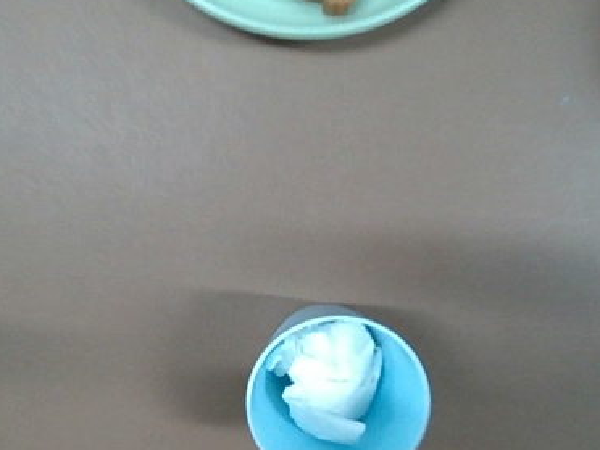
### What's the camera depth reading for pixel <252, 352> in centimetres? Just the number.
33.6

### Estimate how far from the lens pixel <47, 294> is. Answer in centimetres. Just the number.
33.0

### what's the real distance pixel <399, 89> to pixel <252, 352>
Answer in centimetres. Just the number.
15.8

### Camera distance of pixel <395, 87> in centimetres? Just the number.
33.1

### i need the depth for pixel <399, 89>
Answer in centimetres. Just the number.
33.1

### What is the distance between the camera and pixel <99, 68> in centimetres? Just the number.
32.4

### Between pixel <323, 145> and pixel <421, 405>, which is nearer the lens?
pixel <421, 405>

